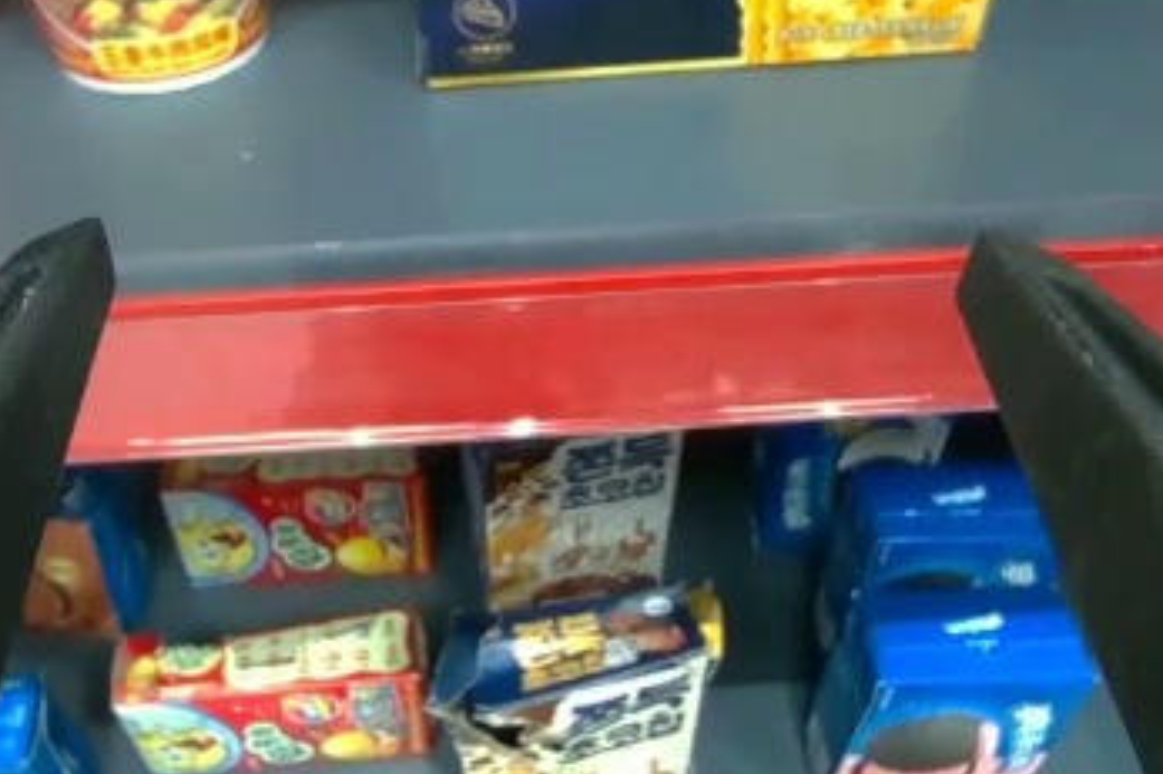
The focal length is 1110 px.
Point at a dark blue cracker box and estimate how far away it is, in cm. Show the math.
Pixel: (960, 678)
Opposite edges: (816, 703), (1084, 703)
Size in the image = 1084 - 816 = 268 px
True size ≈ 12.3 cm
Depth = focal length · true size / size in the image = 1110 · 12.3 / 268 = 50.9 cm
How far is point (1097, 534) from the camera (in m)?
0.10
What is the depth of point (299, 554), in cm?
67.1
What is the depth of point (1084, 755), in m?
0.60
